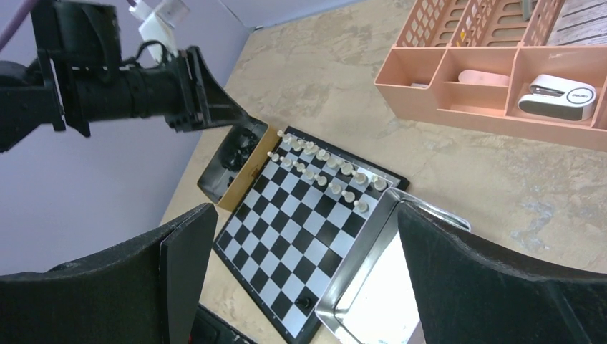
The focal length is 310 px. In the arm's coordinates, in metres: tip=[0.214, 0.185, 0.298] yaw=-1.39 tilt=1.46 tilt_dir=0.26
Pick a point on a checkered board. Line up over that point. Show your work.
Checkered board: at (293, 225)
Spot straight below the gripper: (451, 295)
Gap right in the image ≈ -0.214 m
Gap up in the image ≈ 0.130 m
Image right, in the arm's axes = (cos(yaw), sin(yaw)) = (cos(-1.39), sin(-1.39)) = (0.180, -0.984)
Image up, in the arm's axes = (-sin(yaw), cos(yaw)) = (0.984, 0.180)
Move = gap right · image right + gap up · image up = -0.214 · (0.180, -0.984) + 0.130 · (0.984, 0.180) = (0.089, 0.234) m
Target = tip + move = (0.214, 0.185) + (0.089, 0.234) = (0.303, 0.419) m
Length of the move = √(0.089² + 0.234²) = 0.250 m
Already lined up (within 0.02 m)? 0.250 ≥ 0.02, so no
